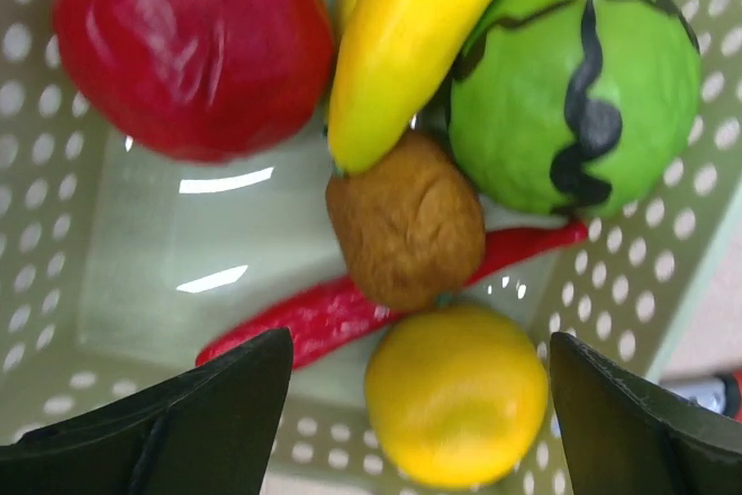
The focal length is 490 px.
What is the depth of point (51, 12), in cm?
13.2
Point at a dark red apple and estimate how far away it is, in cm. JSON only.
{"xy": [200, 63], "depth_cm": 11.9}
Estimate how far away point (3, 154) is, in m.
0.13
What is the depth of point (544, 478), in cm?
19.0
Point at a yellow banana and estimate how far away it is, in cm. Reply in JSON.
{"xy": [412, 24], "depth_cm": 13.0}
